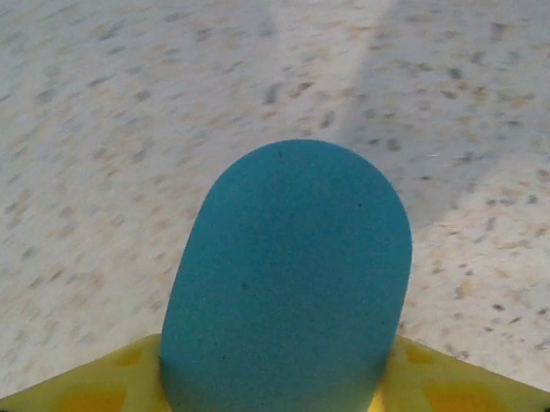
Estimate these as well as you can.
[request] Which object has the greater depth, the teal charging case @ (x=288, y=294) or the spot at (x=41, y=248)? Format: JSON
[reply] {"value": "spot at (x=41, y=248)"}
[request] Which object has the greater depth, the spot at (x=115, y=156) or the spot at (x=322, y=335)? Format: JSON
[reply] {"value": "spot at (x=115, y=156)"}
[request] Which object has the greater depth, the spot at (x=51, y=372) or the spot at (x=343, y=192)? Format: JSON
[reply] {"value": "spot at (x=51, y=372)"}
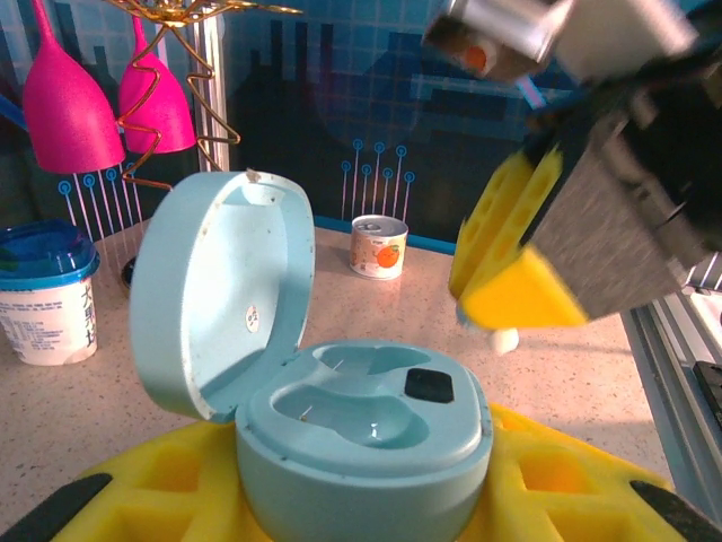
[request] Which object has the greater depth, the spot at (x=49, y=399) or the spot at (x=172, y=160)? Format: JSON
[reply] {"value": "spot at (x=172, y=160)"}
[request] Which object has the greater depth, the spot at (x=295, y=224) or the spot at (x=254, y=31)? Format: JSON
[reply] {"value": "spot at (x=254, y=31)"}
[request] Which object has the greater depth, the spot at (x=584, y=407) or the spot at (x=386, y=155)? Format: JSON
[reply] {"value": "spot at (x=386, y=155)"}
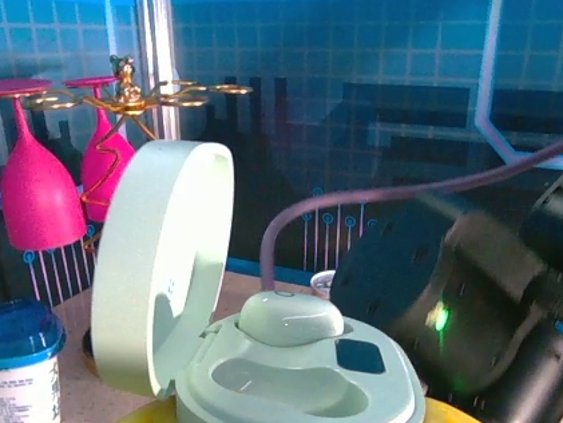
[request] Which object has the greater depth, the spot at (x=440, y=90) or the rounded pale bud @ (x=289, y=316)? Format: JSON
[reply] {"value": "spot at (x=440, y=90)"}
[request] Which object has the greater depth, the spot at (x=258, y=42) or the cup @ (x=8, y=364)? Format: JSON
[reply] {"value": "spot at (x=258, y=42)"}
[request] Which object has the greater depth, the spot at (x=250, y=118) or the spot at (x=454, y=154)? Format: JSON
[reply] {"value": "spot at (x=250, y=118)"}
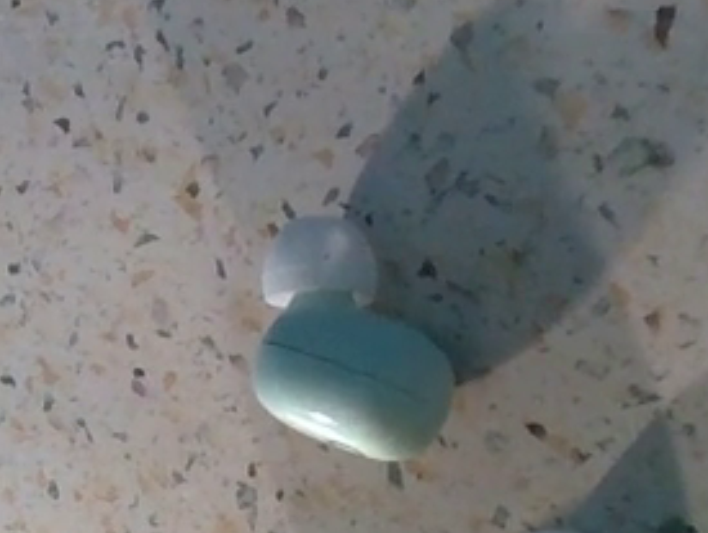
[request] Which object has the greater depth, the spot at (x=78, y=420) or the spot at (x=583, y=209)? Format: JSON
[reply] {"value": "spot at (x=78, y=420)"}
